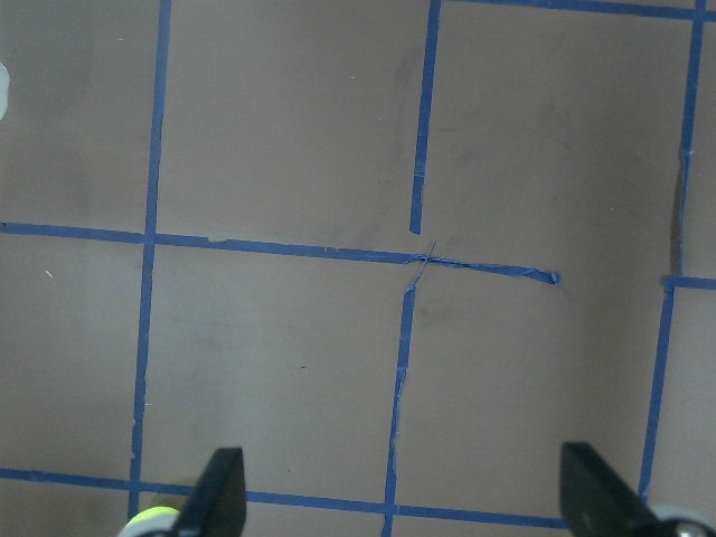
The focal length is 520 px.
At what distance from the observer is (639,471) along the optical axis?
0.487 metres

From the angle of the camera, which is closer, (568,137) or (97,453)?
(568,137)

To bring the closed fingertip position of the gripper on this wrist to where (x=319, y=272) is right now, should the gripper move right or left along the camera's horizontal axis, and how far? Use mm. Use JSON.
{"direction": "left", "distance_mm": 49}

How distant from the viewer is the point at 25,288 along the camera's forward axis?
0.486m

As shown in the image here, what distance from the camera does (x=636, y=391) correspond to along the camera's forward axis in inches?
18.94

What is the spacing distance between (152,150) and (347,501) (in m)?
0.376

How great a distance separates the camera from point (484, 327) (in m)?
0.480

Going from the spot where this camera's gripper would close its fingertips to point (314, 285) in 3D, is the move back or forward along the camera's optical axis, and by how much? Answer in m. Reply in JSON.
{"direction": "forward", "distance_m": 0.320}

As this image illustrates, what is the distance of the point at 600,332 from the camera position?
0.478 metres

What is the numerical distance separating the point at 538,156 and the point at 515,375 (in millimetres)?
202

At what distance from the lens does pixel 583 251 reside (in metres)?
0.473

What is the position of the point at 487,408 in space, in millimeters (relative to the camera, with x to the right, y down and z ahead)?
(120, 130, 486)

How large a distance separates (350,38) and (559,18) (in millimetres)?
186

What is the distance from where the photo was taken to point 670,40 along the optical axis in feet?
1.502

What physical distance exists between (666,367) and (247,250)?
0.402 meters

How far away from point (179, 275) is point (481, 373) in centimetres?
29.5

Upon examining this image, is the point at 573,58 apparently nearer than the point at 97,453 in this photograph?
Yes

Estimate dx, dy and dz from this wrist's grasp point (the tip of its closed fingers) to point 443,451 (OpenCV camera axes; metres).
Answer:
(0.067, 0.113, 0.329)

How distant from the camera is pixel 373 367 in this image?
1.591 ft

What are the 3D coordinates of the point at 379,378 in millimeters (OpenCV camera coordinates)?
(19, 101, 486)

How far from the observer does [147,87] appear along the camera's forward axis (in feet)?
1.543

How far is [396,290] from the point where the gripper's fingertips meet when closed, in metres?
0.322

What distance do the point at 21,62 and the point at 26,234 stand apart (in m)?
0.157

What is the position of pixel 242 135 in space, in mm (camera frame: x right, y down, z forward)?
(-106, -122, 472)
